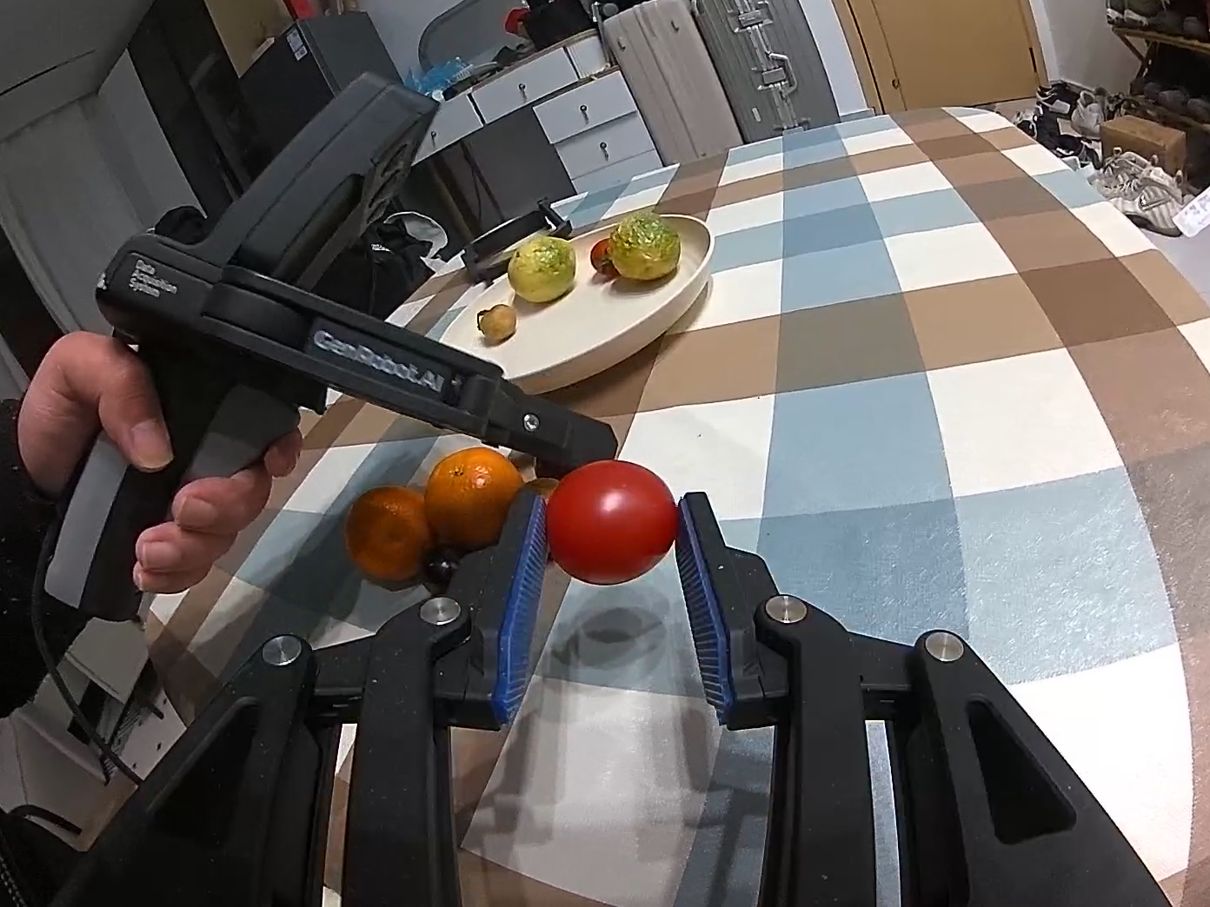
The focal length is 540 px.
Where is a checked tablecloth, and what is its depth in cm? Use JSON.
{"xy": [976, 334], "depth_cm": 19.7}
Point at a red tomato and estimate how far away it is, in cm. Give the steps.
Pixel: (610, 520)
Edges: (605, 460), (619, 583)
Apparent span = √((619 - 605)² + (583 - 460)²) = 124 px
Actual span ≈ 2.9 cm
Distance = focal length × actual span / apparent span = 540 × 2.9 / 124 = 12.6 cm
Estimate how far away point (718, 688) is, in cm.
6.8
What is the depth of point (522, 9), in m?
1.96
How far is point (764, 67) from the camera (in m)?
1.74
